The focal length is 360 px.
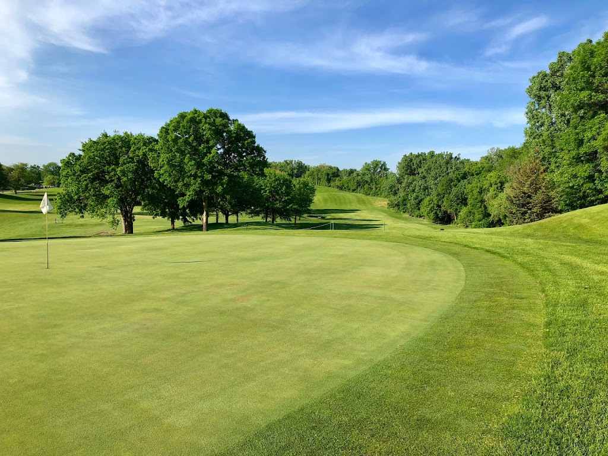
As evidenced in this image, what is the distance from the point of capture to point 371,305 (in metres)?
8.16

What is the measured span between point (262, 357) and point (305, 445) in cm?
204

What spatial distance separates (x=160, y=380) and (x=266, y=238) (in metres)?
18.8

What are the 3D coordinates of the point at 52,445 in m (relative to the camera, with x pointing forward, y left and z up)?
(3.40, 2.36, -2.04)

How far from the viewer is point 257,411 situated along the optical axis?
4027 millimetres

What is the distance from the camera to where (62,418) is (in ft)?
12.6

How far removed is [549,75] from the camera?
46.7m

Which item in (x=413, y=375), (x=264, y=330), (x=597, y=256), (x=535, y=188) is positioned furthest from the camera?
(x=535, y=188)

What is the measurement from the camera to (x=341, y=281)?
10492 millimetres

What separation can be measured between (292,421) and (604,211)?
25409 millimetres

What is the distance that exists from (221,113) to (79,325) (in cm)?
3547

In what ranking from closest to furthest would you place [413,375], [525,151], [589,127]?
[413,375], [589,127], [525,151]

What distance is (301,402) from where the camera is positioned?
4.21m

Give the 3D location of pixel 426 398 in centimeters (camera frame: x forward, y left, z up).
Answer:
(433, -147, -203)

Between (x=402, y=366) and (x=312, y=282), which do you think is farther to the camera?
(x=312, y=282)

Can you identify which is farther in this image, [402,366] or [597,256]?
[597,256]

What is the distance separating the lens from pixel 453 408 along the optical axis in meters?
4.12

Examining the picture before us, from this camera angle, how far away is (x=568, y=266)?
1206cm

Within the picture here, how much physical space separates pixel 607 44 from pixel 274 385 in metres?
43.0

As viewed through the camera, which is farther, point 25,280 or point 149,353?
point 25,280

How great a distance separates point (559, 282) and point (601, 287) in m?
0.92

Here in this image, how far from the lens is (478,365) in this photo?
524cm

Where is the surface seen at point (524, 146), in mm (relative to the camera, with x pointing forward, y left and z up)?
(64625, -39334, 14559)
